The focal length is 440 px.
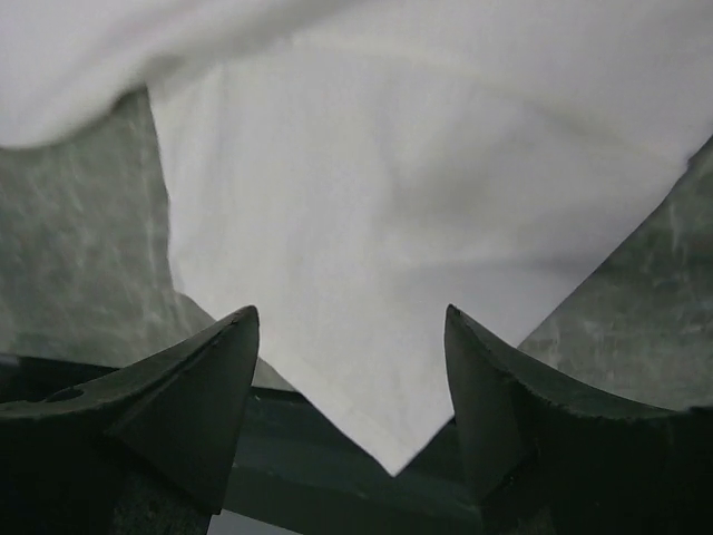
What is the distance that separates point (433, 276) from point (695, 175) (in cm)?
10.0

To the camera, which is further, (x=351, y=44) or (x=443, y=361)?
(x=443, y=361)

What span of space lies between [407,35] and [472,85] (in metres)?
0.031

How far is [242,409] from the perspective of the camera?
0.131m

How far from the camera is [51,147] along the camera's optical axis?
29.3cm

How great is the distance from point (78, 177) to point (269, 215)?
0.161 metres

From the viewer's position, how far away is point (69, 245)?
0.329 meters

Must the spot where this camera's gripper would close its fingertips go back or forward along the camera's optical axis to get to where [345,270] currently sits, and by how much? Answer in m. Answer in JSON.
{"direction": "forward", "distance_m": 0.067}

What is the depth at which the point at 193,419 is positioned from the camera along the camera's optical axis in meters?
0.094

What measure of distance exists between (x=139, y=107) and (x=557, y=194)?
0.220 m

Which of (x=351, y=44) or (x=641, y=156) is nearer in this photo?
(x=641, y=156)

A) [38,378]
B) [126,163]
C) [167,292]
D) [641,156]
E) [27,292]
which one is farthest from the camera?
[38,378]

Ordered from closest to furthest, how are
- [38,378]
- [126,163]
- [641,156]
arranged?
[641,156] < [126,163] < [38,378]

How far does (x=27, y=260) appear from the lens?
0.370 m

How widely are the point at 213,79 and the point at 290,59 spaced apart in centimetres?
4.7

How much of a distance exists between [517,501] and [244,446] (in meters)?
0.277

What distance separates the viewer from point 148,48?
0.222 metres

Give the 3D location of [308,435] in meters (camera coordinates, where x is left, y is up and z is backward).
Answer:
(0.036, -0.107, -0.274)

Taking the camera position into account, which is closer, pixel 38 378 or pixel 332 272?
pixel 332 272

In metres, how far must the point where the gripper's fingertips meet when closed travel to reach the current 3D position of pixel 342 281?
0.071

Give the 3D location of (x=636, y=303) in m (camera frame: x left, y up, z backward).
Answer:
(-0.100, -0.014, -0.160)

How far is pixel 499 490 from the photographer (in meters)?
0.086

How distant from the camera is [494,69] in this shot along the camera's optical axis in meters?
0.153

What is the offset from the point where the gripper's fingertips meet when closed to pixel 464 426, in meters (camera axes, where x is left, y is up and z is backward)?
(-0.032, -0.025, 0.031)

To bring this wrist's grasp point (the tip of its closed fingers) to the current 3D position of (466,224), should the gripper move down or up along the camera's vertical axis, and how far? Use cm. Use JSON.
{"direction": "up", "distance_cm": 3.5}

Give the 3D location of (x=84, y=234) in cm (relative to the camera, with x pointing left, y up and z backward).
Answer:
(20.4, 2.2, -31.5)

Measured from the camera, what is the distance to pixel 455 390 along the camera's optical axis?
5.15 inches
